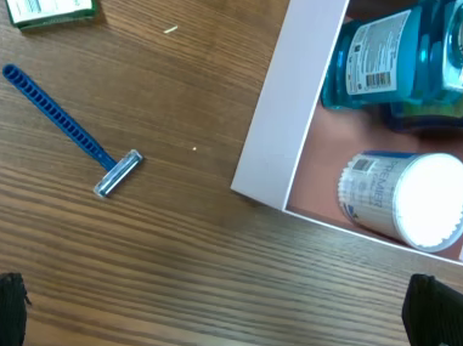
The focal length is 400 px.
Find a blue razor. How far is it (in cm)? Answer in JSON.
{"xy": [117, 169], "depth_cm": 30.0}
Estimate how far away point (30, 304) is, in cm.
29.7
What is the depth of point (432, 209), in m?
0.314
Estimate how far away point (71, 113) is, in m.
0.296
